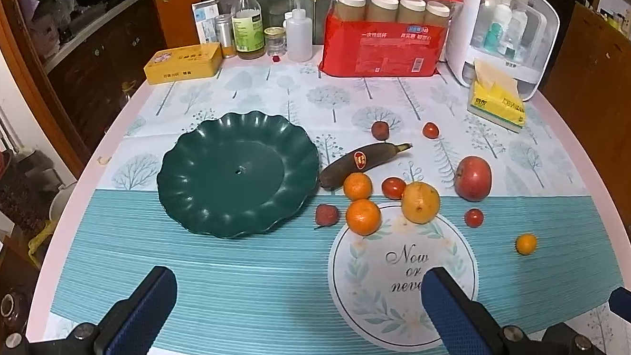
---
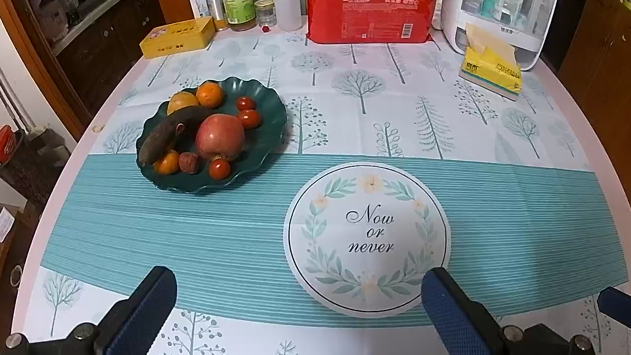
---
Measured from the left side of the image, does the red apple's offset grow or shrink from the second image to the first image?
grow
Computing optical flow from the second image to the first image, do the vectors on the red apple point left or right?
right
